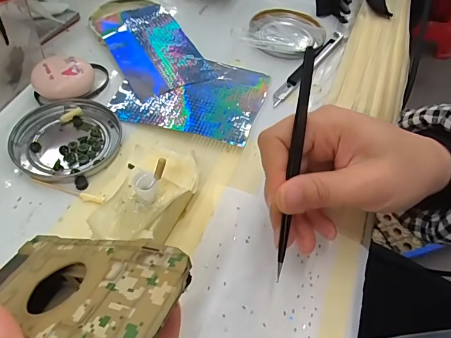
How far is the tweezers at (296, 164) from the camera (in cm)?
21.6
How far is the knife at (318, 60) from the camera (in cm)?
36.9
